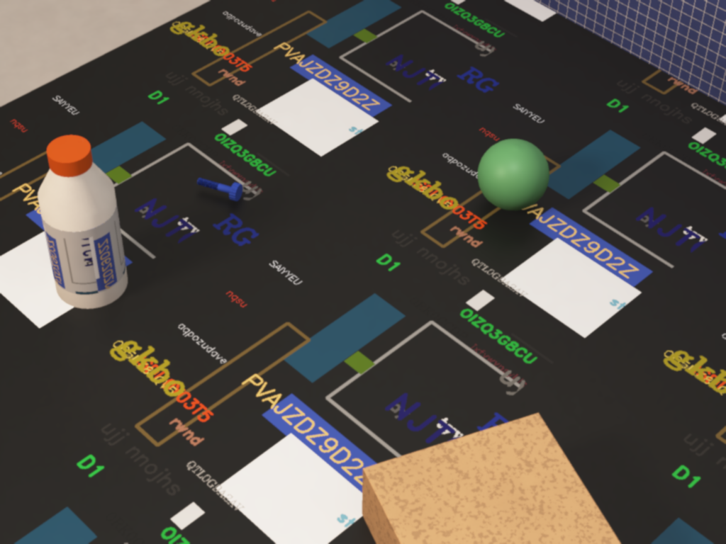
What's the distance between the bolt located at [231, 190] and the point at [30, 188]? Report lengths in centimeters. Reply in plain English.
The bolt located at [231, 190] and the point at [30, 188] are 16.5 centimeters apart.

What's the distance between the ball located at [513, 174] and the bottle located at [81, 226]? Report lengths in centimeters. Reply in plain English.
The ball located at [513, 174] and the bottle located at [81, 226] are 33.3 centimeters apart.

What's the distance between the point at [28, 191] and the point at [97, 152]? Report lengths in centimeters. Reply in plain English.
The point at [28, 191] and the point at [97, 152] are 7.0 centimeters apart.

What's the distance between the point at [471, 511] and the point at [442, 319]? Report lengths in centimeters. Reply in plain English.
The point at [471, 511] and the point at [442, 319] are 21.5 centimeters apart.

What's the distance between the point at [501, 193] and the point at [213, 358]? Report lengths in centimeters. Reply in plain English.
The point at [501, 193] and the point at [213, 358] are 26.3 centimeters apart.

